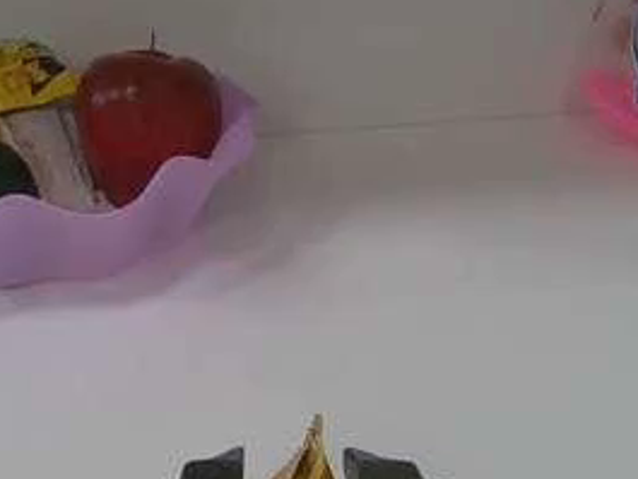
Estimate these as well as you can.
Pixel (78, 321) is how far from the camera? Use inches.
Roughly 16 in.
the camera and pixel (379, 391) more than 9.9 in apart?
yes
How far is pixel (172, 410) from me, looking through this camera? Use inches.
I'd estimate 14 in.
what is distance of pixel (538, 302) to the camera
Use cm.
Looks like 41 cm.
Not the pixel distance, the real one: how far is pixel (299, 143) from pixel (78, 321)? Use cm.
roughly 22 cm
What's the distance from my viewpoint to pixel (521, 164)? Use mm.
545 mm.
